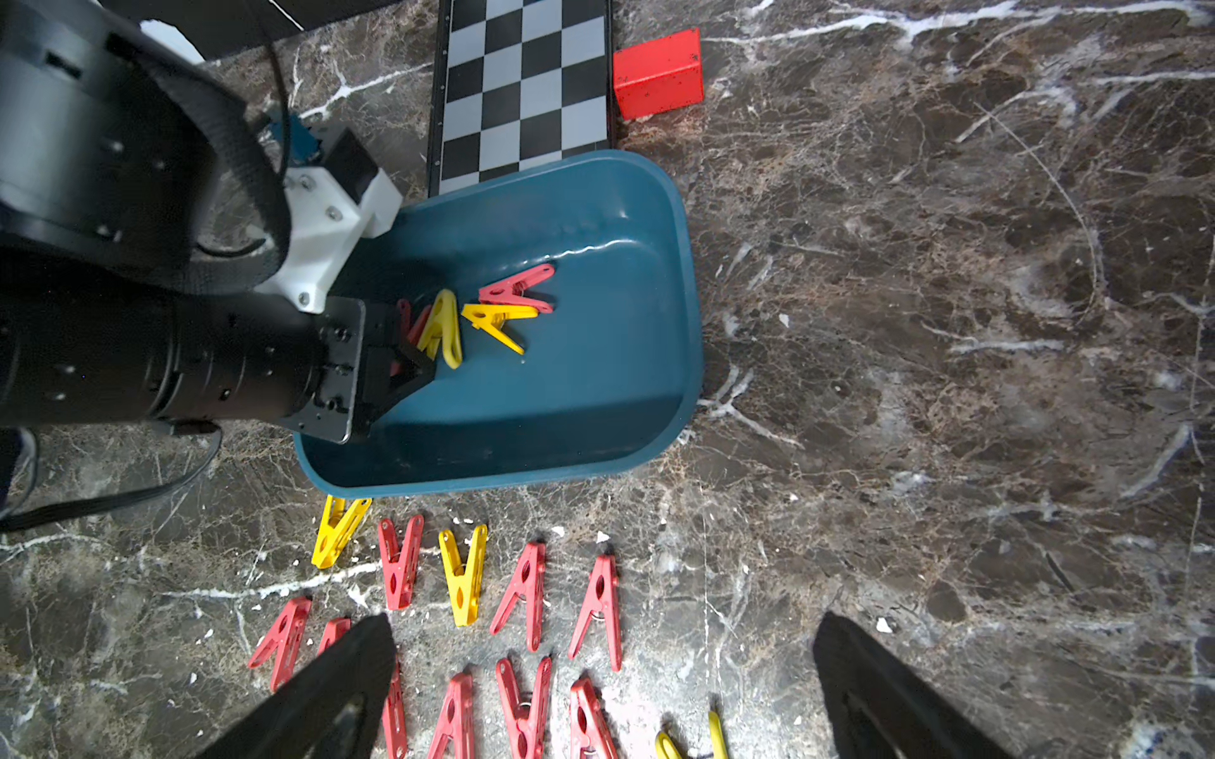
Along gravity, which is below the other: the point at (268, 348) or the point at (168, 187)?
The point at (268, 348)
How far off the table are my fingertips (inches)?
6.4 inches
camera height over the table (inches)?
10.3 inches
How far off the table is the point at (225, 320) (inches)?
5.8 inches
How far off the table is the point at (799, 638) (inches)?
0.0 inches
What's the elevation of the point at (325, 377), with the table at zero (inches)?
4.1 inches
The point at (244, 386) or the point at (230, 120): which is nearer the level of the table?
The point at (244, 386)
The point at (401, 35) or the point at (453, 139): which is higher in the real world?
The point at (453, 139)
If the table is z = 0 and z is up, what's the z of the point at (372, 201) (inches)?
3.9 inches
